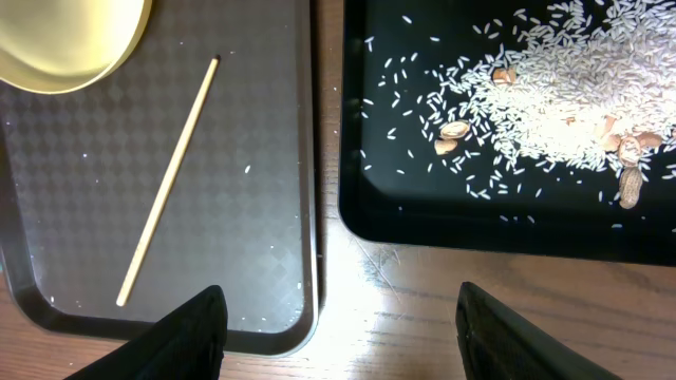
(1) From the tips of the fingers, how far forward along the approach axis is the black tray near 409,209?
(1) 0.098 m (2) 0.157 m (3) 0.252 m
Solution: 2
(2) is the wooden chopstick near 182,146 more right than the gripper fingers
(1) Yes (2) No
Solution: 2
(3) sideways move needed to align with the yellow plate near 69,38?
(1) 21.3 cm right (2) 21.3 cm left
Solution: 2
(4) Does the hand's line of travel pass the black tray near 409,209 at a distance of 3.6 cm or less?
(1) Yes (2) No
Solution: 2
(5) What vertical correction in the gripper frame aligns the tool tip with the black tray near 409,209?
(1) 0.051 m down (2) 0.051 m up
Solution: 1
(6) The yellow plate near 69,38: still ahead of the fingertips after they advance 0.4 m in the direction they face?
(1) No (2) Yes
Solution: 1
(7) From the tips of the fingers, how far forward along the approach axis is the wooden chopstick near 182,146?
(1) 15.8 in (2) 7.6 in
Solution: 2
